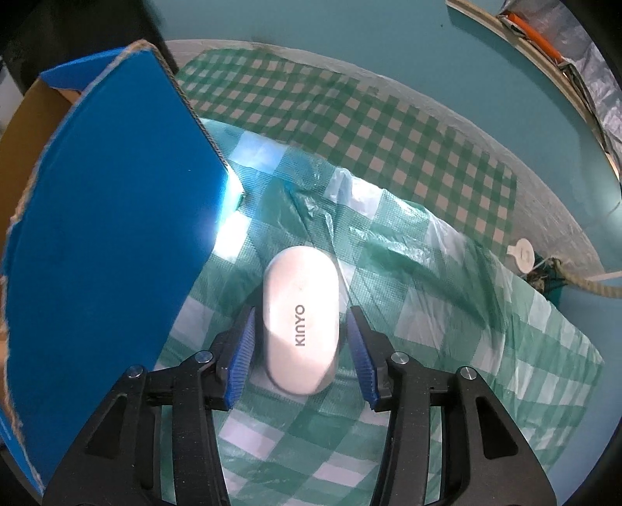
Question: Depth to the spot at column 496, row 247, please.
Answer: 44.7 centimetres or so.

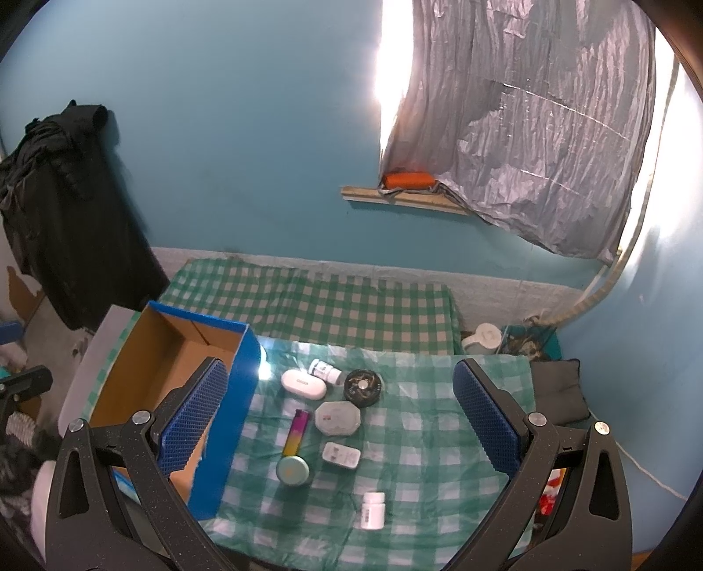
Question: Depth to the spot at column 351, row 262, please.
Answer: 101.3 centimetres or so.

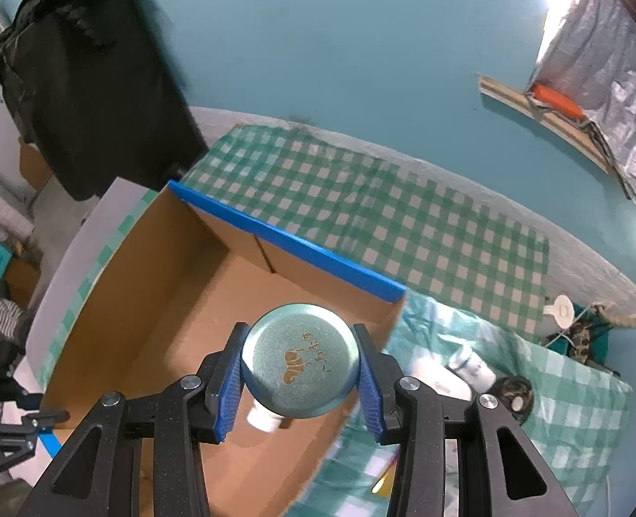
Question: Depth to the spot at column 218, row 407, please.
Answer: 6.5 centimetres or so.

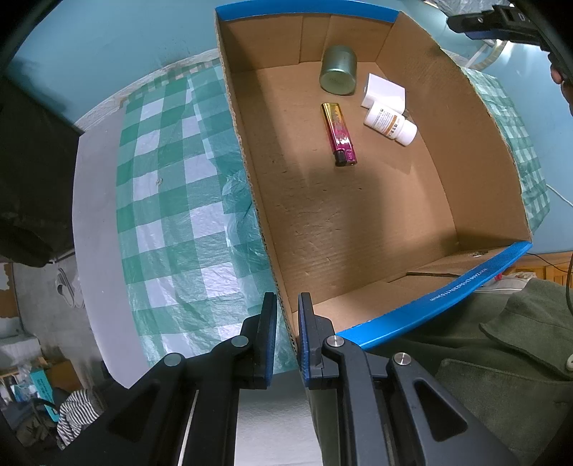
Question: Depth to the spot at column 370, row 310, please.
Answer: 13.7 centimetres or so.

